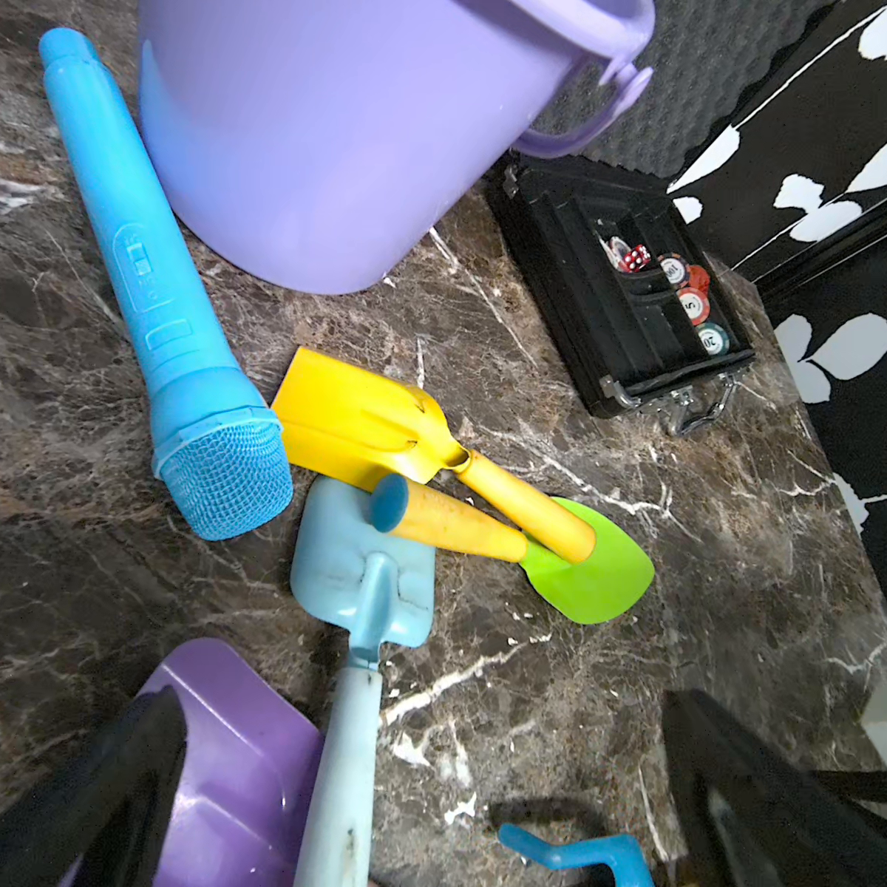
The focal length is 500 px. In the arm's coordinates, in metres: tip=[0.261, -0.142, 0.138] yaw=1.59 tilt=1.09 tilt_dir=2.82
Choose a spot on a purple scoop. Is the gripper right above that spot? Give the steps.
Purple scoop: at (230, 753)
Going straight down, the gripper lands at: (253, 722)
Gap right in the picture ≈ -0.005 m
Gap up in the picture ≈ -0.009 m
Picture right, in the arm's axes = (cos(yaw), sin(yaw)) = (cos(1.59), sin(1.59)) = (-0.019, 1.000)
Picture up, in the arm's axes = (-sin(yaw), cos(yaw)) = (-1.000, -0.019)
Move = gap right * picture right + gap up * picture up = -0.005 * (-0.019, 1.000) + (-0.009) * (-1.000, -0.019) = (0.009, -0.005) m
New position = tip + move = (0.261, -0.142) + (0.009, -0.005) = (0.270, -0.147) m
Length of the move = sqrt(0.009^2 + (-0.005)^2) = 0.010 m
Lined up (within 0.02 m)? 0.010 < 0.02, so yes
